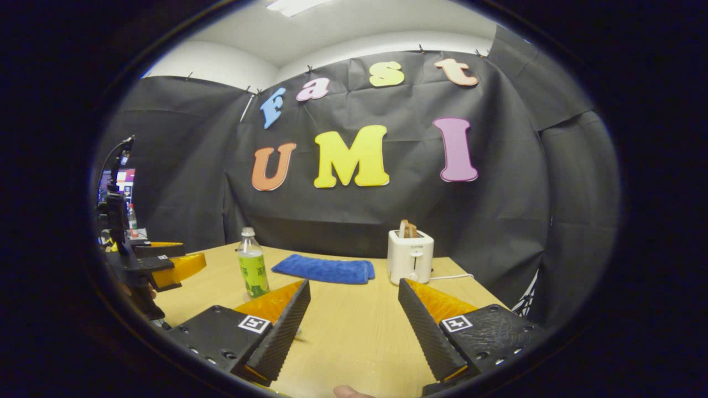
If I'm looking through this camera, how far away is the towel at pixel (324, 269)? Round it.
That's 0.66 metres.
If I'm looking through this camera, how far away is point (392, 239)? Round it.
That's 0.57 metres.
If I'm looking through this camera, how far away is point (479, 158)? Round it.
That's 0.58 metres.
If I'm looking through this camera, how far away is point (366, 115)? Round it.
That's 0.76 metres.
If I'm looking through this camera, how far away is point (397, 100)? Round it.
That's 0.70 metres.
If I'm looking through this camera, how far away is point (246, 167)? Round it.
That's 0.98 metres.
